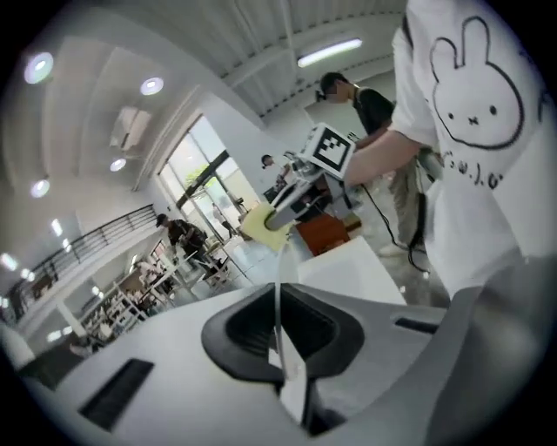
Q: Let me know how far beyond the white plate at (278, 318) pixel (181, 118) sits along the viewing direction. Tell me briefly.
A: by 3.04 meters
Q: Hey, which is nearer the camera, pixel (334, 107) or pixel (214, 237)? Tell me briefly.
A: Looks like pixel (334, 107).
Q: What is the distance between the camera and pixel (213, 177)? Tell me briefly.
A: Close to 4.18 meters.
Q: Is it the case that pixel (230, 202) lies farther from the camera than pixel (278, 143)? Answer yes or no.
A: yes
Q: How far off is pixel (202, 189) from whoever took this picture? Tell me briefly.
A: Close to 4.39 meters.
